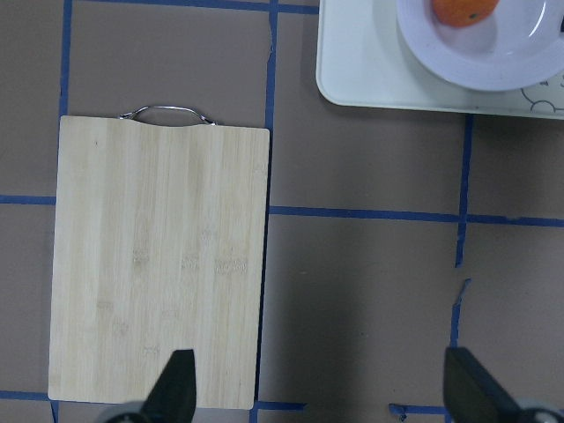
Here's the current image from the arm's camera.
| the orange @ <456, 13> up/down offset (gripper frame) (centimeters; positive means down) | -24.3 |
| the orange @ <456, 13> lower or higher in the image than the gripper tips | higher |
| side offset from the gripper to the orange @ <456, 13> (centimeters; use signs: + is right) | 17.5 |
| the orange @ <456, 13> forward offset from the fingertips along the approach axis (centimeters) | 31.9 |
